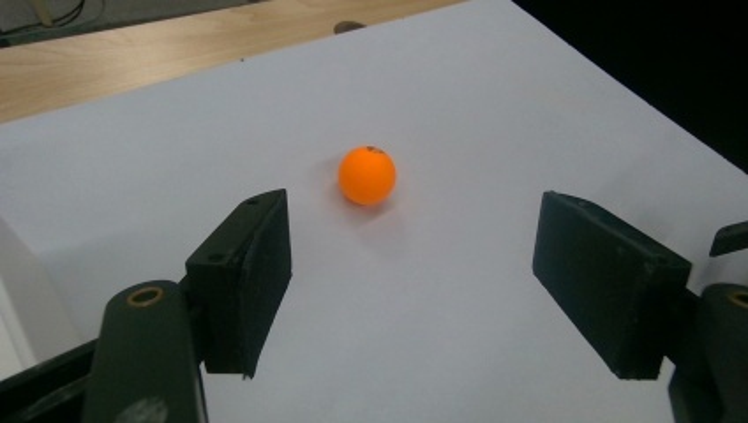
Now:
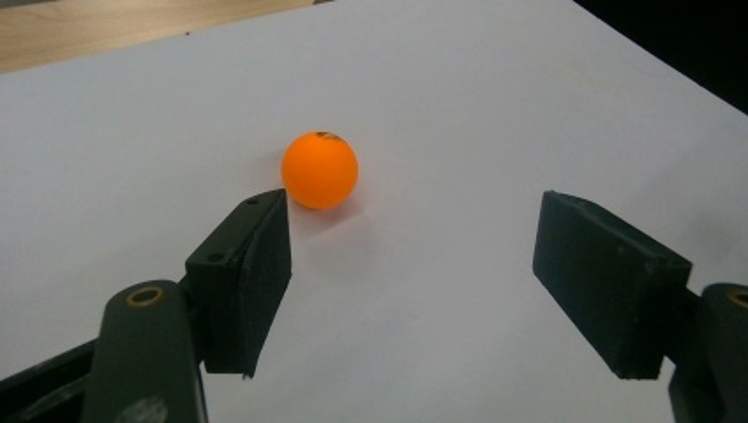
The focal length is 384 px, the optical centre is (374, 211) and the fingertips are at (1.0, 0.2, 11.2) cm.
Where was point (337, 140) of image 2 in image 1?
[381, 152]
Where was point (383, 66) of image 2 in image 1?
[403, 87]
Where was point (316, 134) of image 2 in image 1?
[366, 148]
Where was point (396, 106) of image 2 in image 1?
[415, 122]
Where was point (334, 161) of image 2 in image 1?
[380, 169]
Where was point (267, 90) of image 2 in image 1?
[312, 109]
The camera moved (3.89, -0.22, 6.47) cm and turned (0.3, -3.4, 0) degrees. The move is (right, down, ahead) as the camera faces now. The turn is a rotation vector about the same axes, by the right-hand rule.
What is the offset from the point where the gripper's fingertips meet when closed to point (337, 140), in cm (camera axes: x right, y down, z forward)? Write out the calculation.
Same point in image 1: (381, 152)
Lens distortion: small
Without the rotation = (381, 152) rotated by (-0.3, 3.4, 0) degrees = (404, 154)
Disparity in x = 404 - 337 = 67 px
Pixels from centre = 404 - 374 = 30 px
Depth = (focal length * move right - pixels from centre * move ahead) / disparity = (384 * 3.89 - 30 * 6.47) / 67 = (1493.76 - 194.1) / 67 = 1299.66 / 67 = 19.4 cm
Right of the camera = (x - centre x) * depth / focal length = (337 - 374) * 19.4 / 384 = -1.9 cm
Down from the camera = (y - centre y) * depth / focal length = (140 - 211) * 19.4 / 384 = -3.6 cm
From the fingertips = (right, down, depth) - fingertips = (-1.9, -3.6, 19.4) - (1.0, 0.2, 11.2) = (-2.9, -3.8, 8.2) cm
Between the fingers? no
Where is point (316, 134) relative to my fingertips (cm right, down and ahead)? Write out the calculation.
Same point in image 1: (366, 148)
Lens distortion: small
Without the rotation = (366, 148) rotated by (-0.3, 3.4, 0) degrees = (389, 150)
Disparity in x = 389 - 316 = 73 px
Pixels from centre = 389 - 374 = 15 px
Depth = (focal length * move right - pixels from centre * move ahead) / disparity = (384 * 3.89 - 15 * 6.47) / 73 = (1493.76 - 97.05) / 73 = 1396.71 / 73 = 19.1 cm
Right of the camera = (x - centre x) * depth / focal length = (316 - 374) * 19.1 / 384 = -2.9 cm
Down from the camera = (y - centre y) * depth / focal length = (134 - 211) * 19.1 / 384 = -3.8 cm
From the fingertips = (right, down, depth) - fingertips = (-2.9, -3.8, 19.1) - (1.0, 0.2, 11.2) = (-3.9, -4.0, 7.9) cm
Between the fingers? no
